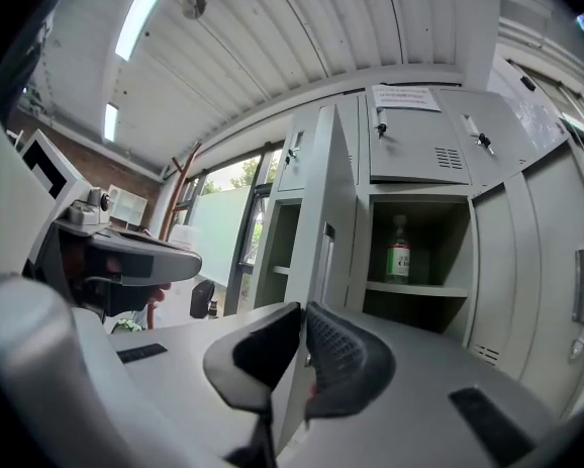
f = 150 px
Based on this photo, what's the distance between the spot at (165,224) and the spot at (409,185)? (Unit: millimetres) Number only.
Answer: 1000
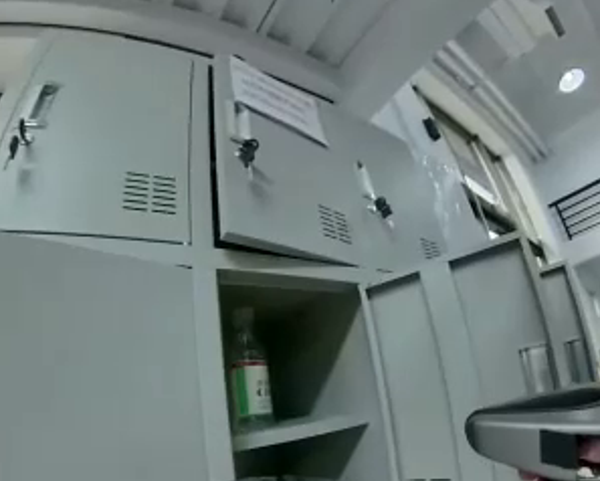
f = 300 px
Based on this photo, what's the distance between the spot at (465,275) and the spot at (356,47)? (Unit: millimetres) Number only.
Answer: 1780
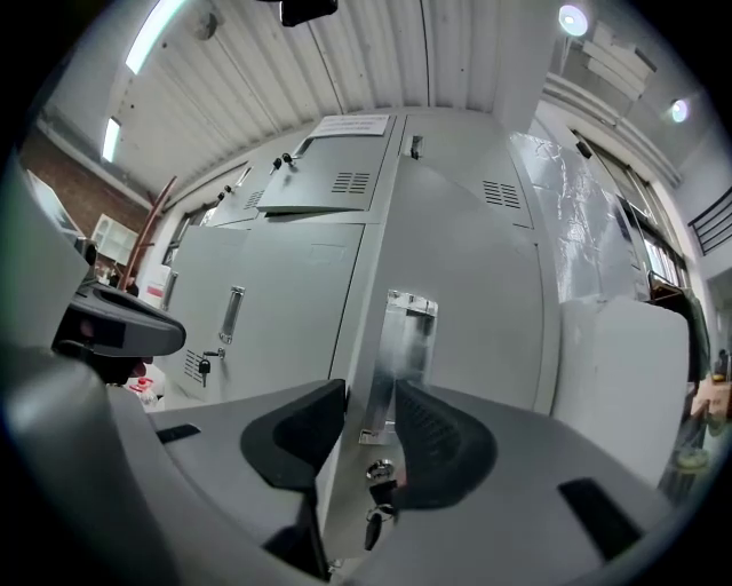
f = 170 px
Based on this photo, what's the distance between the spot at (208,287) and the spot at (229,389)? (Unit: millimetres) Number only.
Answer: 240
